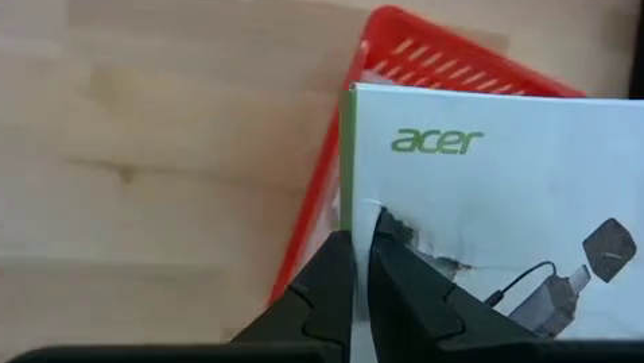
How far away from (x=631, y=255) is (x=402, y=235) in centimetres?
6.6

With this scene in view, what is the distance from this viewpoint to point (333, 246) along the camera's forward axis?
0.094 metres

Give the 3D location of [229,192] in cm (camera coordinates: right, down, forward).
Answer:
(-4.1, 0.5, 19.6)

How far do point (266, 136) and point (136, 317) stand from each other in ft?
0.320

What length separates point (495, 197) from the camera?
0.105 m

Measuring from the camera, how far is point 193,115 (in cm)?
19.0

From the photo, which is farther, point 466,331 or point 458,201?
point 458,201

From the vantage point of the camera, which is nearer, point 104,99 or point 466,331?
point 466,331

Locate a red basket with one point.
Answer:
(415, 68)

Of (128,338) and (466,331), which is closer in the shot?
(466,331)

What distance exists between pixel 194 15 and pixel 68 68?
0.055 m

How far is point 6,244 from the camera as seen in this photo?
0.177 meters

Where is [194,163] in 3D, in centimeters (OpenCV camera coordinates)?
(-5.6, -0.8, 19.2)

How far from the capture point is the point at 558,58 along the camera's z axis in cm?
23.0

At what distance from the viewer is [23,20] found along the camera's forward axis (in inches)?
6.75

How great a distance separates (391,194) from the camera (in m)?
0.100

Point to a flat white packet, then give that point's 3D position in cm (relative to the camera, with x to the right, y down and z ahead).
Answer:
[530,209], at (5.1, 0.7, 10.7)

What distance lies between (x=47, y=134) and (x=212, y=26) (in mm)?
81

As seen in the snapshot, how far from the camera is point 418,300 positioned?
71 millimetres
